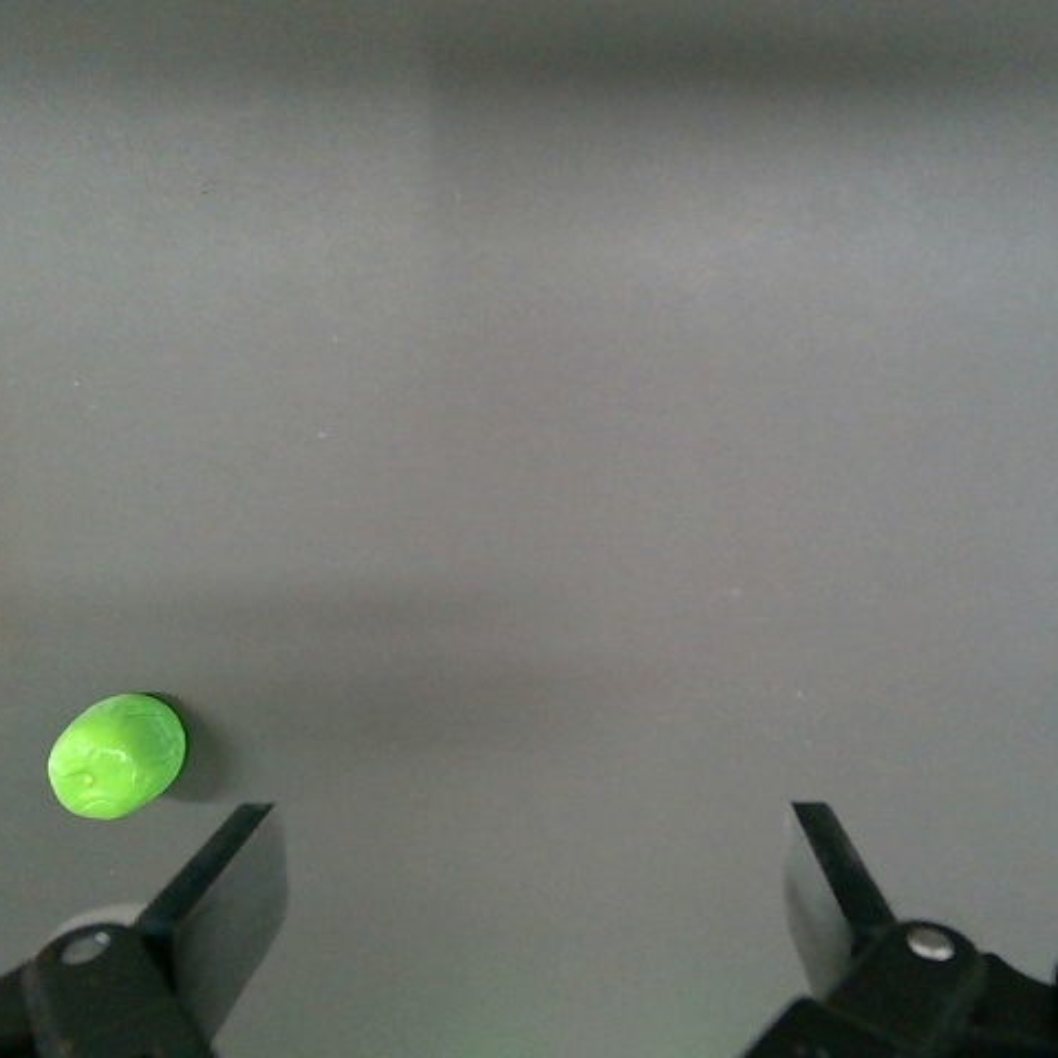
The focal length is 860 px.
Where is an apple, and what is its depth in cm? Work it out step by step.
Location: (113, 754)
Opposite edges: (91, 708), (145, 806)
Size in pixels = √((145 - 91)² + (806 - 708)²) = 112 px
Real size ≈ 7.5 cm
Distance from the camera = focal length × real size / size in pixels = 860 × 7.5 / 112 = 57.6 cm
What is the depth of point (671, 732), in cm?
59.3
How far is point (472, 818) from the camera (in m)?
0.609
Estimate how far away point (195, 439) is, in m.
0.558
